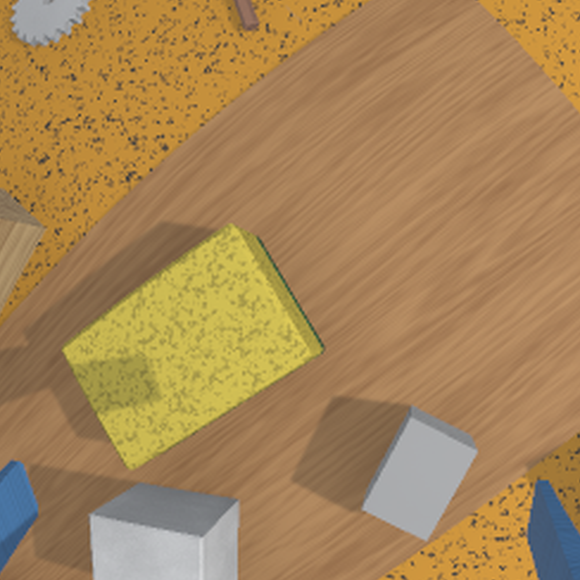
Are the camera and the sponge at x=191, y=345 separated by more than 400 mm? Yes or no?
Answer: no
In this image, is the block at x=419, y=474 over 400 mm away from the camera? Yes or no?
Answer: no
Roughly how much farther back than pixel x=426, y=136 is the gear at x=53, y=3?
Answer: 40 mm
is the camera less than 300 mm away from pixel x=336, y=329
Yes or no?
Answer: yes
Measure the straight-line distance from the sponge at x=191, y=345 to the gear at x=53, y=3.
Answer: 211 mm
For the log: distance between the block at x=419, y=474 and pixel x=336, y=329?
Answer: 70 mm
